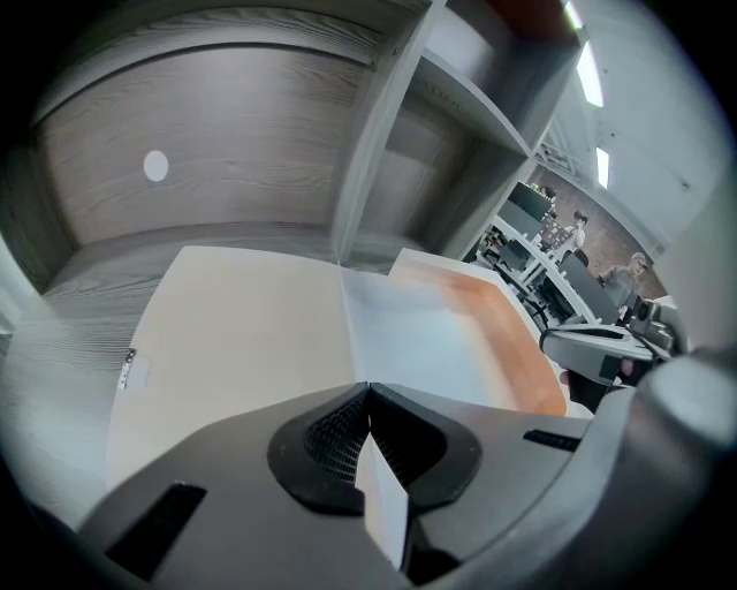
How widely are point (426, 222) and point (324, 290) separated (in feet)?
1.08

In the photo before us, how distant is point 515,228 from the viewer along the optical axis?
162.6 centimetres

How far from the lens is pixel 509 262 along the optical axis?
2.04 m

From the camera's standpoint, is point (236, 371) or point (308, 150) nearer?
point (236, 371)

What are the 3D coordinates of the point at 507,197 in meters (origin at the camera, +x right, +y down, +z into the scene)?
(0.254, -0.181, 0.238)

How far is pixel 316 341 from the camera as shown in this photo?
16.7cm

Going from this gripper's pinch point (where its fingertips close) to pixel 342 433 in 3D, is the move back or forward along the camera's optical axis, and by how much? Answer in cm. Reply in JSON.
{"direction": "back", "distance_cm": 3.6}

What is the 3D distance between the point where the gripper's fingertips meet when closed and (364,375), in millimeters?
62

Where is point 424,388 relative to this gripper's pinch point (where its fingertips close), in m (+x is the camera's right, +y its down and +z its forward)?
(0.057, 0.049, 0.067)

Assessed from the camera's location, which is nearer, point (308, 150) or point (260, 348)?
point (260, 348)

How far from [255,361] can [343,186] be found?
237 mm

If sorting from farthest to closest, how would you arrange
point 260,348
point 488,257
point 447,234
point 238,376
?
1. point 488,257
2. point 447,234
3. point 260,348
4. point 238,376

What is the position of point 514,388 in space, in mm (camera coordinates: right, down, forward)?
(228, 141, 203)

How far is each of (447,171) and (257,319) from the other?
1.408 ft

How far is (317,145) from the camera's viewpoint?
213mm

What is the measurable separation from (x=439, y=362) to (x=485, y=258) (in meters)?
3.35

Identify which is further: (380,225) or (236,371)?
(380,225)

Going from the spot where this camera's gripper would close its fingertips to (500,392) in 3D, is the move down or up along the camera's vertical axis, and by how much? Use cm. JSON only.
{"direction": "down", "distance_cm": 8.3}

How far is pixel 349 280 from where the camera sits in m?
0.24

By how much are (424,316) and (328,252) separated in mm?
176

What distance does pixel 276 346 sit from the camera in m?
0.15

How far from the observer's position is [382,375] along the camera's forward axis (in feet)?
0.56

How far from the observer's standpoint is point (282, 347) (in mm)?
151

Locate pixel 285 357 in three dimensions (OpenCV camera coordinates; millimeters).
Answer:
(-74, 55, 146)

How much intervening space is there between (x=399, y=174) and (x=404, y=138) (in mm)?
67

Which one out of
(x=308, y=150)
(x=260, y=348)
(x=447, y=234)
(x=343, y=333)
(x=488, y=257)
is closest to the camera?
(x=260, y=348)

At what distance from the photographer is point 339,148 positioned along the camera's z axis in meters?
0.23
